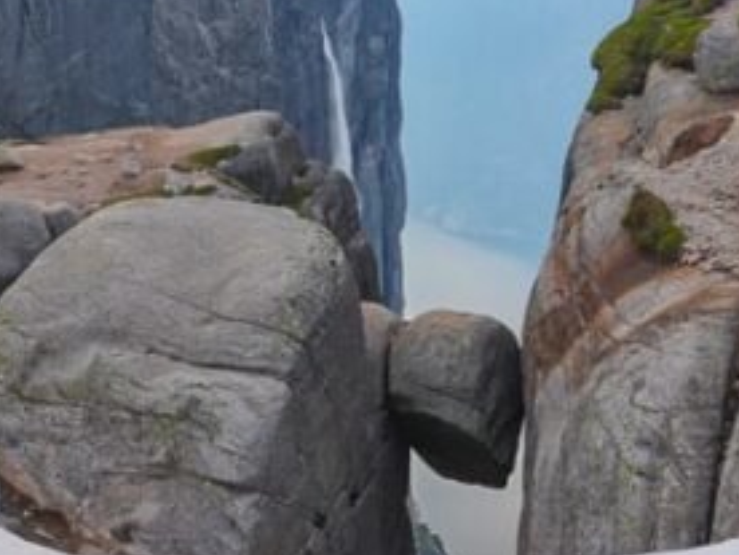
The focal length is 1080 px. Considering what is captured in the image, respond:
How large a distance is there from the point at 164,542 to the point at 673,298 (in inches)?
420

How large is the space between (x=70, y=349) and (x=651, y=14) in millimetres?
23166

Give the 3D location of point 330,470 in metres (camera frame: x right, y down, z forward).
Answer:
(-0.80, 3.70, 21.59)

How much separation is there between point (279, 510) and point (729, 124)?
557 inches

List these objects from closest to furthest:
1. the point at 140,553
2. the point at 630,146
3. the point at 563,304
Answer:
the point at 140,553 < the point at 563,304 < the point at 630,146

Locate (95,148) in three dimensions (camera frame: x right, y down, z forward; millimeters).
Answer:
(-9566, -4475, 36651)

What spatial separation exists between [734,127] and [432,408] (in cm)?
964

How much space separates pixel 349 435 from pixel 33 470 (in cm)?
652

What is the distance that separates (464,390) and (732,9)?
1550 cm

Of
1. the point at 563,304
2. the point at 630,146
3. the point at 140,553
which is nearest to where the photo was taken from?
the point at 140,553

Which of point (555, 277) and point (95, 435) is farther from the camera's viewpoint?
point (555, 277)

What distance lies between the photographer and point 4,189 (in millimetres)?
32656

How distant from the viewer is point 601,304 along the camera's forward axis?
2314 cm

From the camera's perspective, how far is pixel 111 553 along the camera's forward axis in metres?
18.3

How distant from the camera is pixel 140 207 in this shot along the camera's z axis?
23417 millimetres

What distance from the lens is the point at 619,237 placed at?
2378 cm

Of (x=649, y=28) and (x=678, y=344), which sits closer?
(x=678, y=344)

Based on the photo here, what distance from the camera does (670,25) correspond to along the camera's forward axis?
3243 cm

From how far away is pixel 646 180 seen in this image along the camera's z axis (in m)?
24.8

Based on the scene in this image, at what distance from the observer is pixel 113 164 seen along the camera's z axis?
34.1m

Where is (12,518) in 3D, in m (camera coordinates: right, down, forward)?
(-6.23, 4.15, 18.87)

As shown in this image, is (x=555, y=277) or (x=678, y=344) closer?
(x=678, y=344)

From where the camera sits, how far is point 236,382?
19.6m
